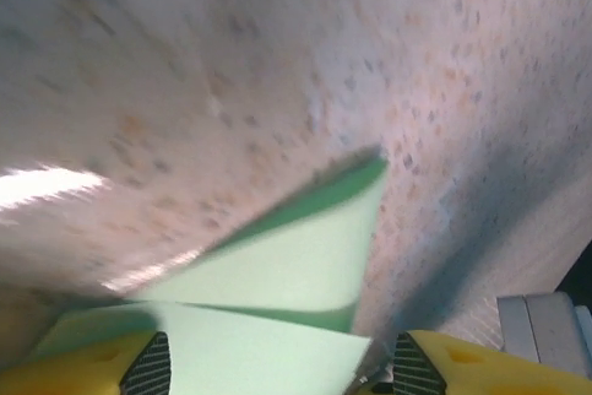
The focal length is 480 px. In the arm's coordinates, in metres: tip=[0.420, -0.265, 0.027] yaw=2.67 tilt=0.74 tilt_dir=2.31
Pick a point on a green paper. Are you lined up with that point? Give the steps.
Green paper: at (293, 266)
Where the gripper would land if it went straight down: (230, 296)
Error right in the image ≈ 0.017 m
Error up in the image ≈ -0.003 m
Image right, in the arm's axes = (cos(yaw), sin(yaw)) = (cos(2.67), sin(2.67)) = (-0.891, 0.454)
Image up, in the arm's axes = (-sin(yaw), cos(yaw)) = (-0.454, -0.891)
Move = error right · image right + error up · image up = 0.017 · (-0.891, 0.454) + (-0.003) · (-0.454, -0.891) = (-0.014, 0.010) m
Goal = tip + move = (0.420, -0.265) + (-0.014, 0.010) = (0.406, -0.255) m
Distance to move = √((-0.014)² + 0.010²) = 0.017 m
Lined up (within 0.02 m)? 0.017 < 0.02, so yes
